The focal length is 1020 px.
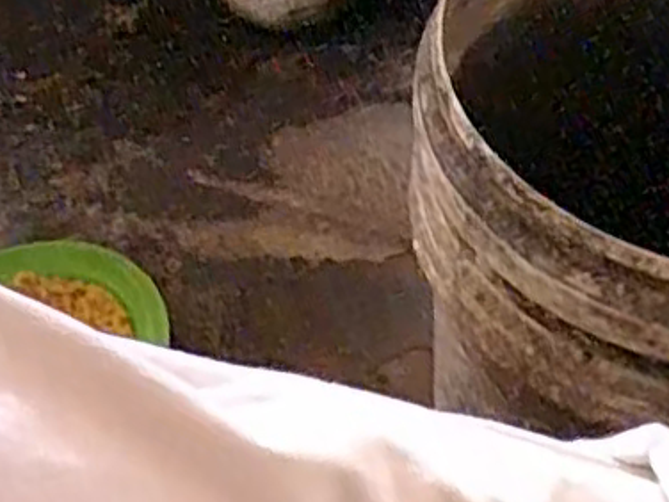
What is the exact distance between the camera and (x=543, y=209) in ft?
1.48

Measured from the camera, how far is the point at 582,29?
65.7cm

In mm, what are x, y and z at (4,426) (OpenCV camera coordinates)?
(-68, 36, 221)

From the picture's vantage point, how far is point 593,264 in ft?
1.46

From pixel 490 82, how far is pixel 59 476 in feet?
1.67

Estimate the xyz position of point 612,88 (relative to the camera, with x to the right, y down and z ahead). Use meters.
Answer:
(0.189, -0.110, 0.673)

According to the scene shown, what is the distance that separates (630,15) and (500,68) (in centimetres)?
9.2

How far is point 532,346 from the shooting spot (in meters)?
0.52

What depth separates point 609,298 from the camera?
0.45 m

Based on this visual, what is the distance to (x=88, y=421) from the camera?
0.749 ft

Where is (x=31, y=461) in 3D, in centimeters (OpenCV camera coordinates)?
(-6.2, 4.3, 22.0)

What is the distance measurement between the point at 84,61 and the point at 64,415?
3.193 feet

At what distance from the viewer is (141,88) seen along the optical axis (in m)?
1.14

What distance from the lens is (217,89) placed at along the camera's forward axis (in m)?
1.14

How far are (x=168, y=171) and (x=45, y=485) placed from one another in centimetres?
88.7

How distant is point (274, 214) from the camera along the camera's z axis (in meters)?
0.99
